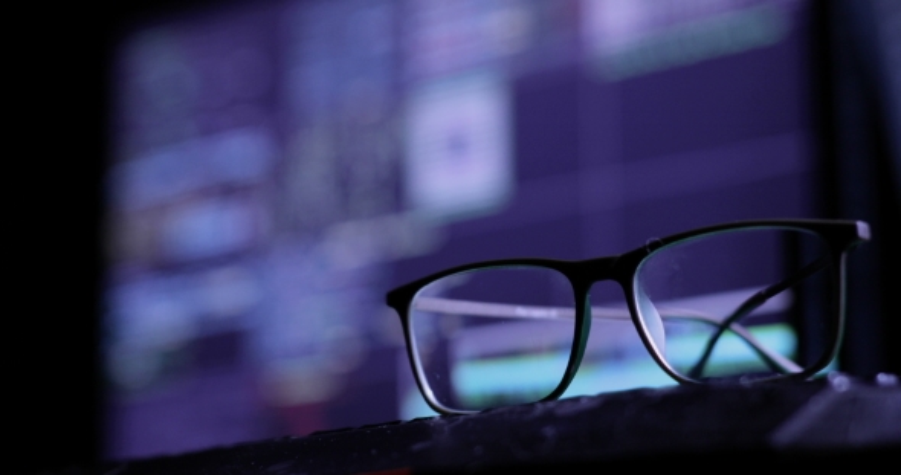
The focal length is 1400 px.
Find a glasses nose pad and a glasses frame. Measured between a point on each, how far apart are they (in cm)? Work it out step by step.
Glasses nose pad: pixel (651, 319), depth ≈ 38.3 cm
Glasses frame: pixel (628, 275), depth ≈ 37.7 cm
Difference across the image ≈ 1.4 cm
Depth difference = 38.3 - 37.7 = 0.6 cm
Distance = √(difference across the image² + depth difference²) = √(1.4² + 0.6²) = 1.5 cm
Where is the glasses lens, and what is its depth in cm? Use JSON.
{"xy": [739, 303], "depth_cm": 45.3}
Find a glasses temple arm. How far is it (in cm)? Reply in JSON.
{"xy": [752, 307], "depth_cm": 43.0}
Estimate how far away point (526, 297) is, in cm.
46.4
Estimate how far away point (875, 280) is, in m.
0.592
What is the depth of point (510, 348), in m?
0.589
